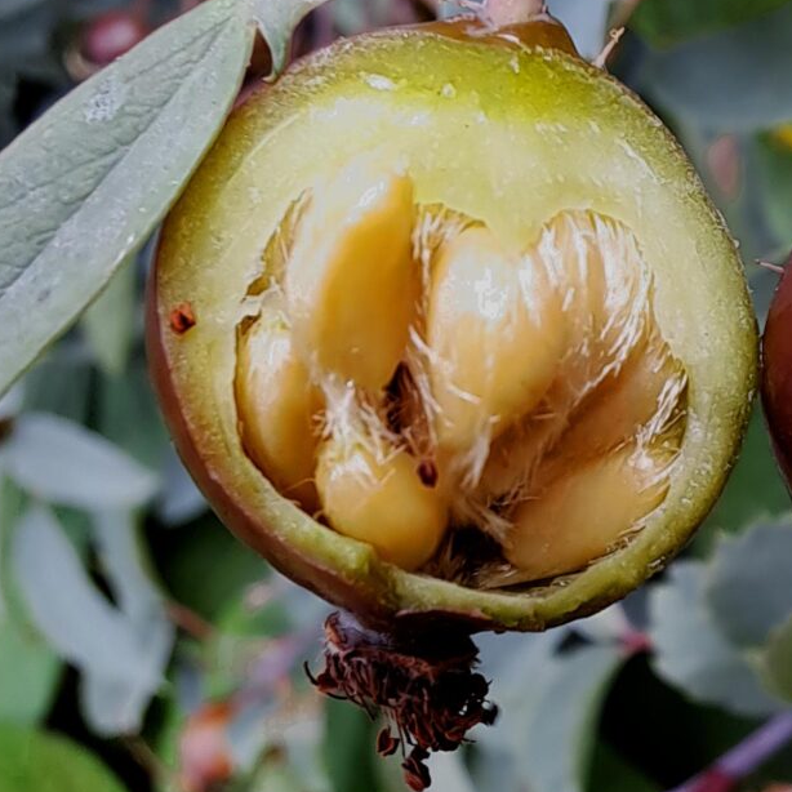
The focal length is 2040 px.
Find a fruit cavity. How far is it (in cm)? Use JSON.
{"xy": [457, 382], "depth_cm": 5.5}
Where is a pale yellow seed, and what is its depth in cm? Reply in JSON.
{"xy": [489, 338], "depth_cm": 5.5}
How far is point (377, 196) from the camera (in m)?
0.055
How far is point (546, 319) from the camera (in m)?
0.056
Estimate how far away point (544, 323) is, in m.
0.056
